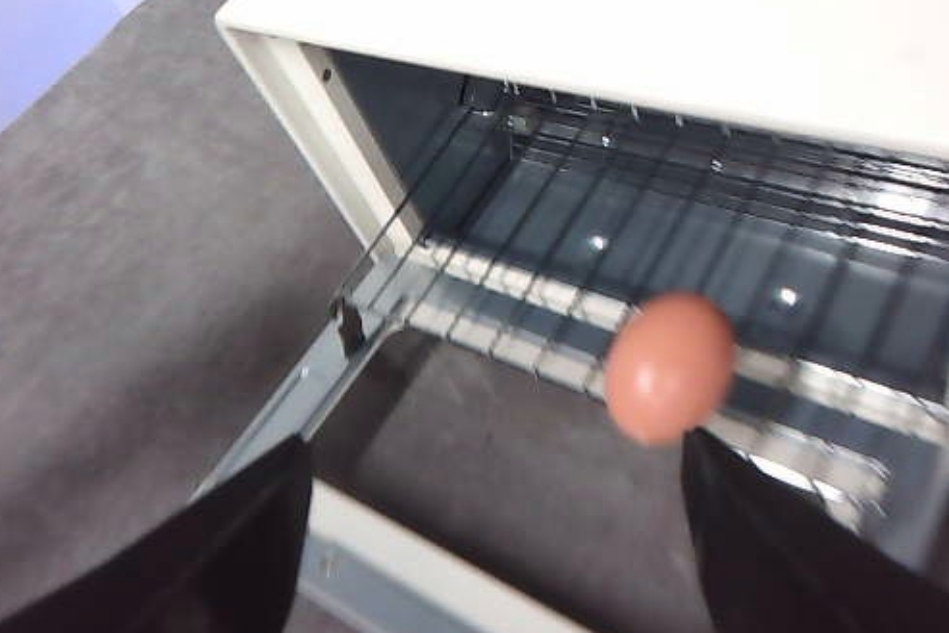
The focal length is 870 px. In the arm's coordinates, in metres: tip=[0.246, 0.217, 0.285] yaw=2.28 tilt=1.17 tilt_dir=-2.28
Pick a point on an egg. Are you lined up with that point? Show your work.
Egg: at (670, 366)
Going straight down, the gripper lands: below the picture
Error right in the picture ≈ 0.012 m
Error up in the picture ≈ 0.120 m
Picture right, in the arm's axes = (cos(yaw), sin(yaw)) = (cos(2.28), sin(2.28)) = (-0.651, 0.759)
Picture up, in the arm's axes = (-sin(yaw), cos(yaw)) = (-0.759, -0.651)
Move = error right · picture right + error up · picture up = 0.012 · (-0.651, 0.759) + 0.120 · (-0.759, -0.651) = (-0.099, -0.069) m
Target = tip + move = (0.246, 0.217) + (-0.099, -0.069) = (0.147, 0.148) m
Length of the move = √((-0.099)² + (-0.069)²) = 0.121 m
Lined up (within 0.02 m)? 0.121 ≥ 0.02, so no
